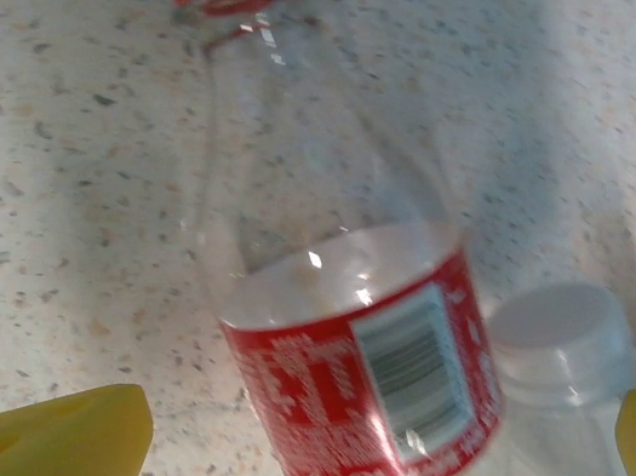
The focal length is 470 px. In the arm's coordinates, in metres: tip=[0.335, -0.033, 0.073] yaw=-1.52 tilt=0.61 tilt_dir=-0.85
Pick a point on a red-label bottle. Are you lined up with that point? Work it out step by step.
Red-label bottle: pixel (351, 397)
Going straight down, the gripper lands at: (381, 412)
Gap right in the image ≈ -0.006 m
Gap up in the image ≈ 0.003 m
Image right, in the arm's axes = (cos(yaw), sin(yaw)) = (cos(-1.52), sin(-1.52)) = (0.051, -0.999)
Image up, in the arm's axes = (-sin(yaw), cos(yaw)) = (0.999, 0.051)
Move = gap right × image right + gap up × image up = -0.006 × (0.051, -0.999) + 0.003 × (0.999, 0.051) = (0.003, 0.006) m
Goal = tip + move = (0.335, -0.033) + (0.003, 0.006) = (0.338, -0.027) m
Length of the move = √(0.003² + 0.006²) = 0.007 m
Lined up (within 0.02 m)? 0.007 < 0.02, so yes
